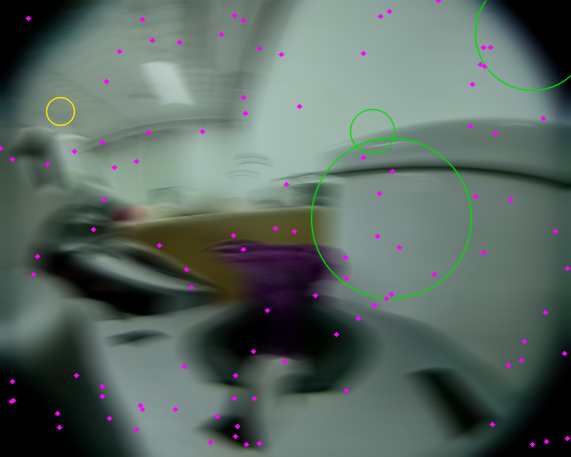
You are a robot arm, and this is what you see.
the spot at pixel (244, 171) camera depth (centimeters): 250.9
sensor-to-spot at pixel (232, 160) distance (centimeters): 326.7
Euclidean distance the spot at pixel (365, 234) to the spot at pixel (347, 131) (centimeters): 37.9
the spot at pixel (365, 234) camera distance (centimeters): 9.6
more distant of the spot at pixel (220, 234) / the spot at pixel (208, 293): spot at pixel (220, 234)
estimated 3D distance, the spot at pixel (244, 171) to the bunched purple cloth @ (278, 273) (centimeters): 275.8
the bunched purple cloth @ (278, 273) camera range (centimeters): 8.9
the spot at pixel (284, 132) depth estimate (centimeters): 72.2
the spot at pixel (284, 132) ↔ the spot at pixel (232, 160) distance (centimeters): 311.5
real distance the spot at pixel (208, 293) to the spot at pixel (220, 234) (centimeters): 12.1
